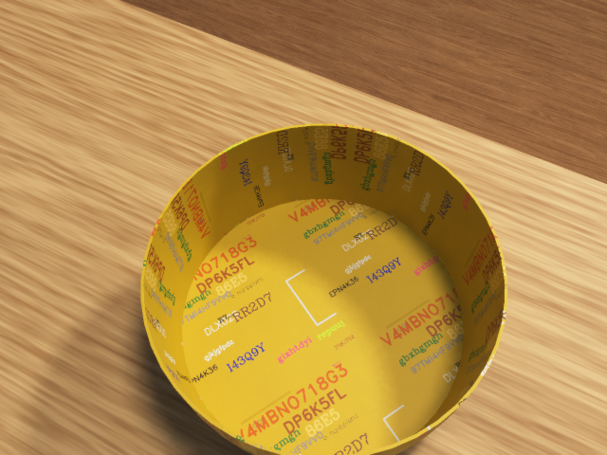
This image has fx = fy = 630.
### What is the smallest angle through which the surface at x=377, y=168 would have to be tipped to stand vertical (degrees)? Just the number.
3

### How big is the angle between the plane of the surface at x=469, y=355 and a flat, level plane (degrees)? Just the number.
82

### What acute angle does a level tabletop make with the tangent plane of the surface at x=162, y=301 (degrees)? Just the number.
86

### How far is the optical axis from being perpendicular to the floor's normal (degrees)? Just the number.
61

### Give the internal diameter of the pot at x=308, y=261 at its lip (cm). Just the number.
19.5

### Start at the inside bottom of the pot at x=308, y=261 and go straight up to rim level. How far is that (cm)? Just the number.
7.7

